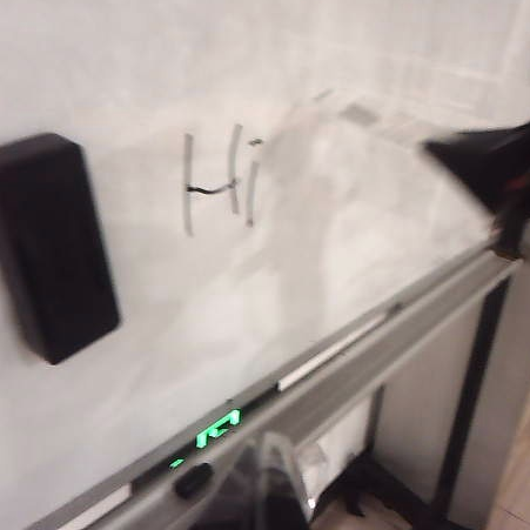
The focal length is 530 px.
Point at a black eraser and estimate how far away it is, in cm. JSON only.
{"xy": [40, 242], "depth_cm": 27.6}
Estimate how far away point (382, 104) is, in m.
0.544
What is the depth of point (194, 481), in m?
0.463
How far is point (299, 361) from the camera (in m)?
0.603
